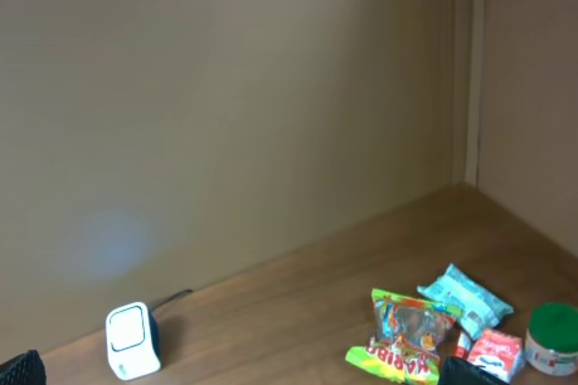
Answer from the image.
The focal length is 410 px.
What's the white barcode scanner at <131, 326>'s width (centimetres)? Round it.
10 centimetres.
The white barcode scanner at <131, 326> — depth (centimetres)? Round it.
79 centimetres.
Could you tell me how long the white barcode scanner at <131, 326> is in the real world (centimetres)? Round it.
14 centimetres.
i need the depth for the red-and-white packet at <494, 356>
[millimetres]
570 millimetres.
